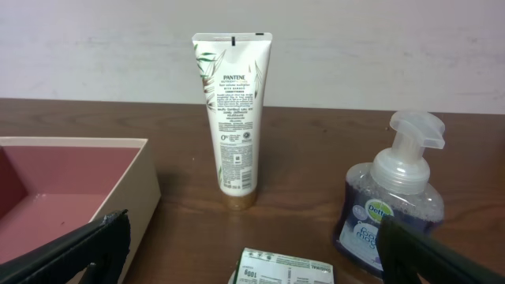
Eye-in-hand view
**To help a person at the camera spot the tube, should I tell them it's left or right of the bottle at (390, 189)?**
left

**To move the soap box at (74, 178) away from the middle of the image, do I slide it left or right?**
left

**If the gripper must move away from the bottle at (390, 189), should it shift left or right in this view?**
left

